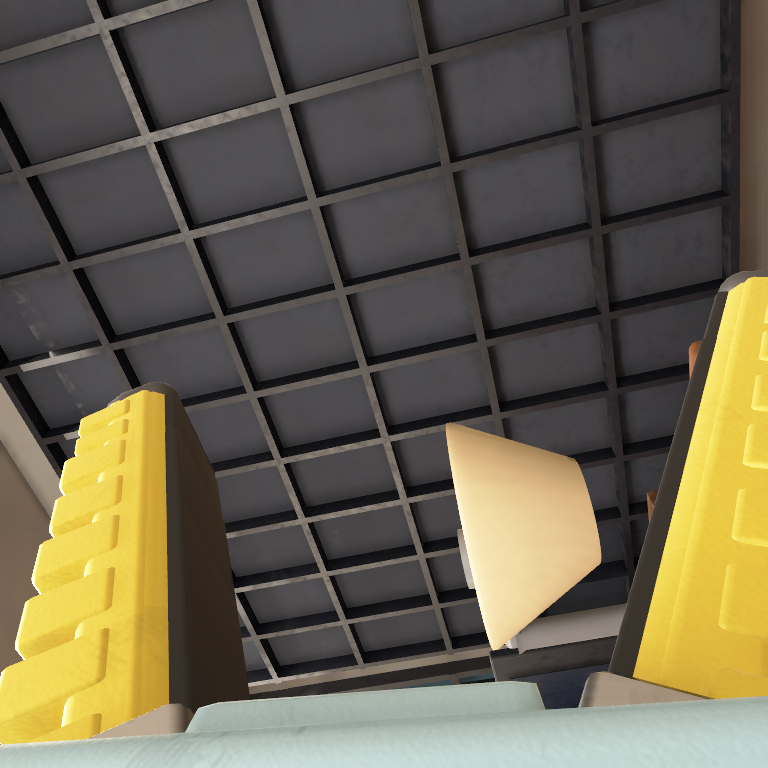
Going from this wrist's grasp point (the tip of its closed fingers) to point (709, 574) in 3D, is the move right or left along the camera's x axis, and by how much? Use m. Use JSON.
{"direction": "right", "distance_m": 0.021}

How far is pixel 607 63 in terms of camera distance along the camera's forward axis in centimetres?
173.3

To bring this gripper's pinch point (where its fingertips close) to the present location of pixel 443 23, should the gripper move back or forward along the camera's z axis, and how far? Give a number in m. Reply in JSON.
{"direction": "forward", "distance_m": 1.550}

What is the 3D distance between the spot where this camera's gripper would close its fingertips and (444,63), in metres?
1.803

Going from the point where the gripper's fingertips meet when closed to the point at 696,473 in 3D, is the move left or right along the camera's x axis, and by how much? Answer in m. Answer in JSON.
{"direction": "right", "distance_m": 0.026}

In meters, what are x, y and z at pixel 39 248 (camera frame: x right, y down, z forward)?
(-1.017, -0.400, 1.984)

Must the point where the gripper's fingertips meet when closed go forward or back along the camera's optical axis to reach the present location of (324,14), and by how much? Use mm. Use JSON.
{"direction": "forward", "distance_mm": 1542}

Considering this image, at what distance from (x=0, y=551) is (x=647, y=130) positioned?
96.94 inches

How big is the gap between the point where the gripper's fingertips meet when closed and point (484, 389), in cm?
209.6

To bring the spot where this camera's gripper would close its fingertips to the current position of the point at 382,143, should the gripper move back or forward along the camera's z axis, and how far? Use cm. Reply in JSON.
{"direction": "forward", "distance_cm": 169.3}

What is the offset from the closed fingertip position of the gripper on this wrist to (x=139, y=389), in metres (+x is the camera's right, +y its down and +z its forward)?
(-0.063, 0.000, 0.002)

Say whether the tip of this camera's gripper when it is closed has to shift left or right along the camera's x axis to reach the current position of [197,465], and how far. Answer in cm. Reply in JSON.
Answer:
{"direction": "left", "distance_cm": 4.8}

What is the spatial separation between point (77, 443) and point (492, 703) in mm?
101

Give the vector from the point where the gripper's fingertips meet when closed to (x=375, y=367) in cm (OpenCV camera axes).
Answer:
(-3.7, -5.3, 196.6)

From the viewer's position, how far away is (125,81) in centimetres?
170.5

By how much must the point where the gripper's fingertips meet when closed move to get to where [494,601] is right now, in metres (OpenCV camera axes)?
(0.099, 0.215, 0.528)

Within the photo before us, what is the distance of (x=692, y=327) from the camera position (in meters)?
2.098

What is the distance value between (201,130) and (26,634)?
1.931 metres

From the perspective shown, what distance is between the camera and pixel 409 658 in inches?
109.27

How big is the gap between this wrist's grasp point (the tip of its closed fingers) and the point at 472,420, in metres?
2.083
